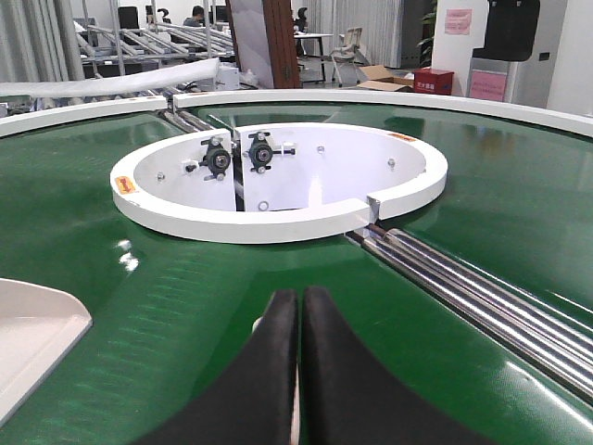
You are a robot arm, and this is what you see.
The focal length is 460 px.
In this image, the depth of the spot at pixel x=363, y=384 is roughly 0.073 m.
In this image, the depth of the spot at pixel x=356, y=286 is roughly 0.563 m.
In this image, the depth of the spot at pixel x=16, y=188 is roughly 0.874 m.
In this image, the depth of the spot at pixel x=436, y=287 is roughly 0.558 m.
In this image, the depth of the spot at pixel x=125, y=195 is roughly 0.736 m.
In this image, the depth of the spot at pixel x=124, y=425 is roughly 0.379 m.
